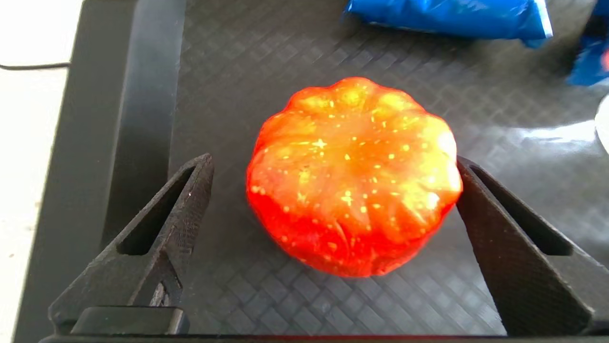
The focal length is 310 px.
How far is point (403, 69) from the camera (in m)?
0.18
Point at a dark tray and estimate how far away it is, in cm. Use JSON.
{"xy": [267, 62], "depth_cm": 17.5}
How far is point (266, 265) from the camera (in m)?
0.14
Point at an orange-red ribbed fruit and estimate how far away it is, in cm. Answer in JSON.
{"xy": [355, 176], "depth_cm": 10.0}
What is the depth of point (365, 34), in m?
0.18
